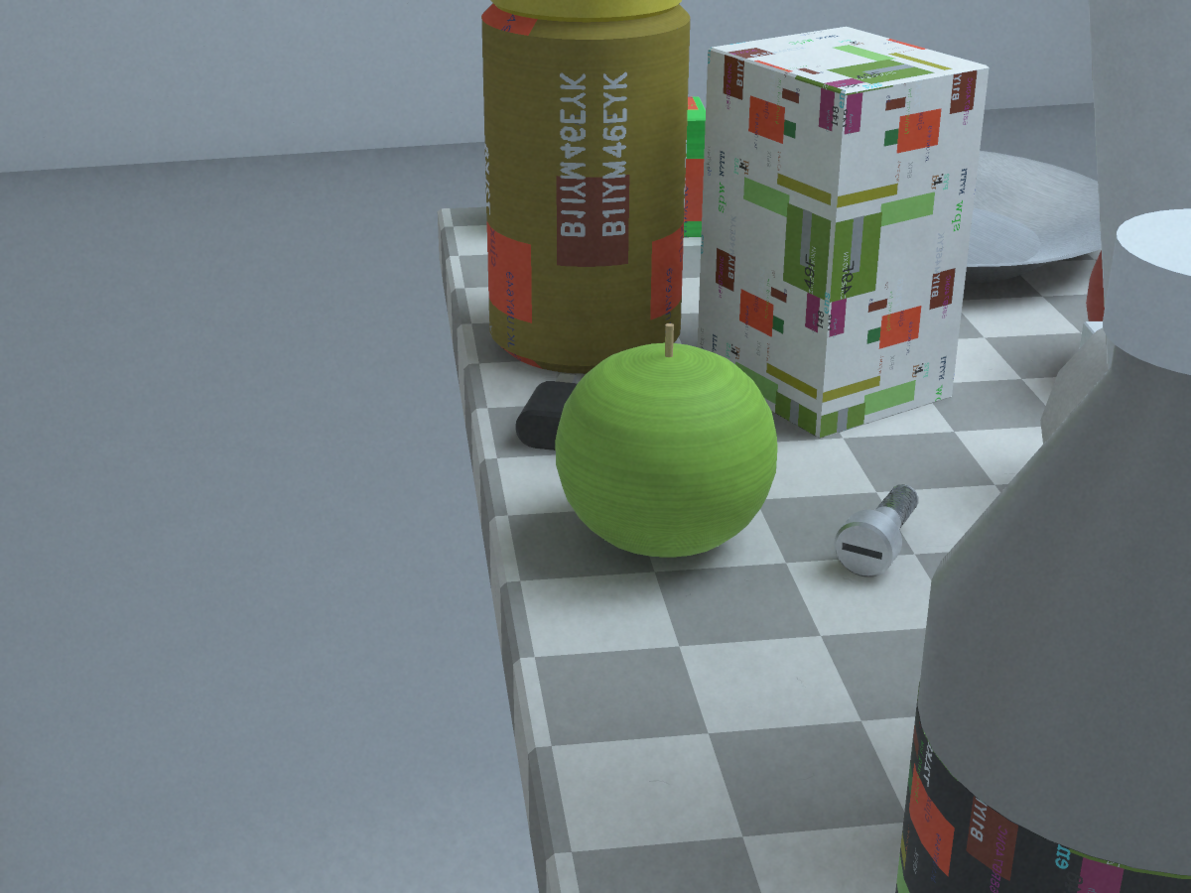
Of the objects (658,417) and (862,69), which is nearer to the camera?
(658,417)

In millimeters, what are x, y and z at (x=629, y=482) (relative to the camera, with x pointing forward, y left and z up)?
(483, -10, -11)

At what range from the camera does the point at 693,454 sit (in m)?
0.480

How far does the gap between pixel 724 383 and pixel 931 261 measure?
0.136 metres

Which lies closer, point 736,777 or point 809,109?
point 736,777

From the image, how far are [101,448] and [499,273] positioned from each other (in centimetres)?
163.9

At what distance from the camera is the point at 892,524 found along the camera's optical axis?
1.651 ft

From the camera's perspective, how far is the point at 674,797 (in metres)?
0.412

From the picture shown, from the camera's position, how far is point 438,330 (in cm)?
252.4

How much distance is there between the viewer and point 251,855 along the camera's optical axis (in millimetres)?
1446

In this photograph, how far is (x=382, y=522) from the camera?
1985 millimetres

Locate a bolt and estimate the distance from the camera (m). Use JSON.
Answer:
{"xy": [875, 534], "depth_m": 0.498}

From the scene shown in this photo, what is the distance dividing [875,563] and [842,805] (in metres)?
0.110

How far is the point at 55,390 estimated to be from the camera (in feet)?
7.614

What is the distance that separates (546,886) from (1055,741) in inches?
8.00

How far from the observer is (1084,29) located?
3672 millimetres

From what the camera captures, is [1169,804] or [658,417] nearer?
[1169,804]

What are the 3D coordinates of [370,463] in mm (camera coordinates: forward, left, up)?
(2123, 291, -23)
